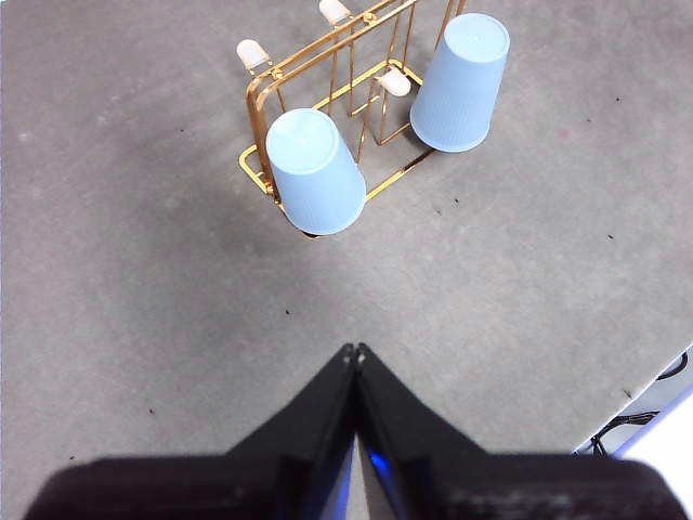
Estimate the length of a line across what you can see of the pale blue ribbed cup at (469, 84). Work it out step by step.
True size ≈ 6.8 cm
Edges: (426, 70), (497, 94)
Size in the image = √((497 − 426)² + (94 − 70)²) = 75 px
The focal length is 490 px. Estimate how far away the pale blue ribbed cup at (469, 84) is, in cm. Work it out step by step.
Distance = focal length × true size ÷ size in the image = 490 × 6.8 ÷ 75 = 44.4 cm
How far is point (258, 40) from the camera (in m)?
0.601
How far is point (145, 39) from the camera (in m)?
0.592
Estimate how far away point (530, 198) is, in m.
0.537
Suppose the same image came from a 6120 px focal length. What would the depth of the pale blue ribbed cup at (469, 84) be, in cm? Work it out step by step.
Distance = focal length × true size ÷ size in the image = 6120 × 6.8 ÷ 75 = 554.9 cm
